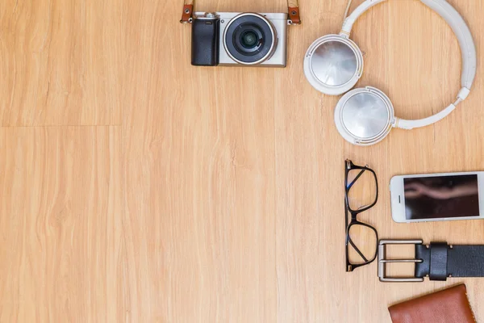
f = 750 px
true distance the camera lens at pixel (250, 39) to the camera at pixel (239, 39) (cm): 1.4
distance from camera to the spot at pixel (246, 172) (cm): 96.3
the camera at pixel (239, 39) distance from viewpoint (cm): 93.3
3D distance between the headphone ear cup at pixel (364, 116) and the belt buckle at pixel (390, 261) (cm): 18.4
